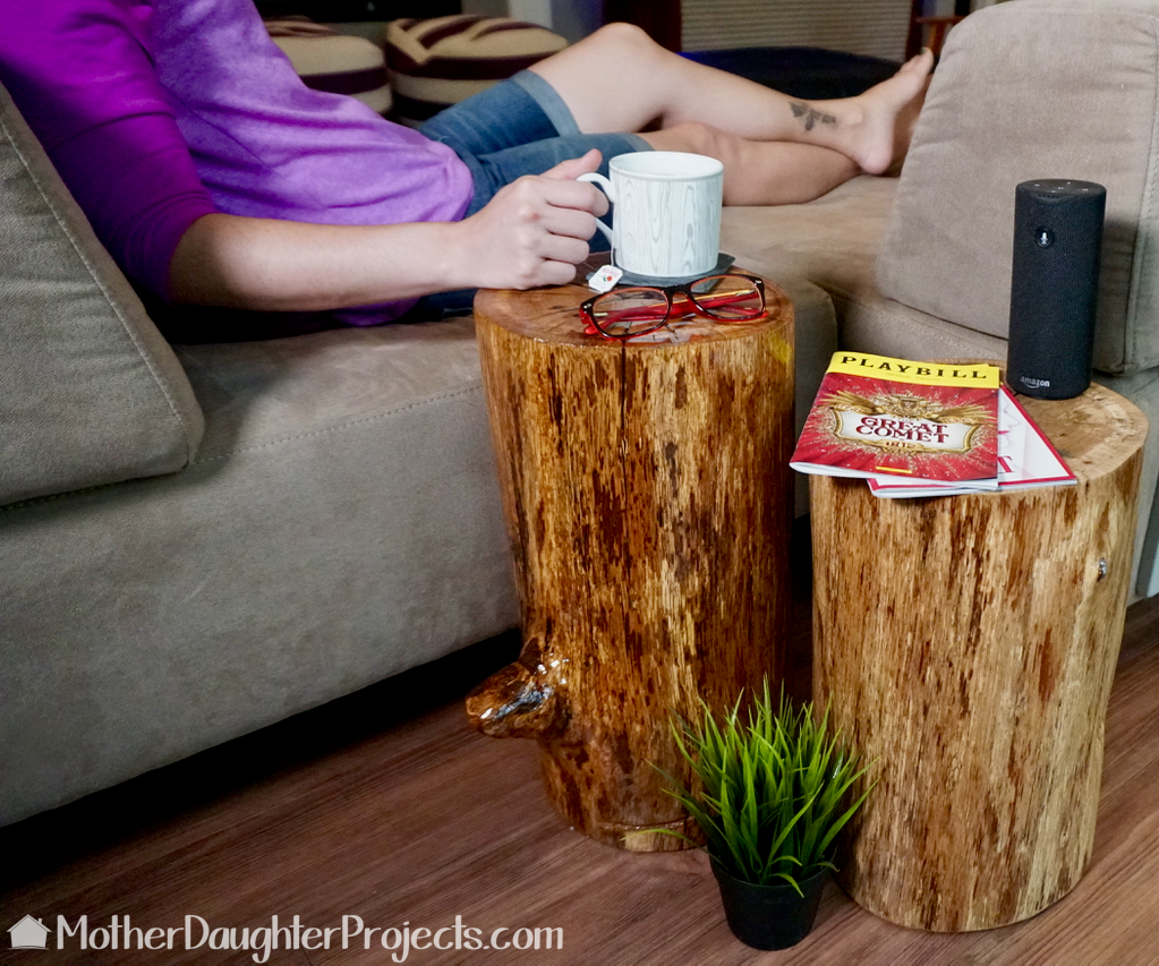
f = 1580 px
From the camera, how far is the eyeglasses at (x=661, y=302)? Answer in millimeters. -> 1217 mm from the camera.
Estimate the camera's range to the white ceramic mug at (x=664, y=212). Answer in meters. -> I'd say 1.195 m.
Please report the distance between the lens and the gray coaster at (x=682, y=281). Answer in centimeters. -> 123.8 cm.
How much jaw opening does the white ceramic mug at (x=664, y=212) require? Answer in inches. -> 3.8 in or so.
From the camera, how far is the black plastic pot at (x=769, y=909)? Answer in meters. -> About 1.183 m from the camera.
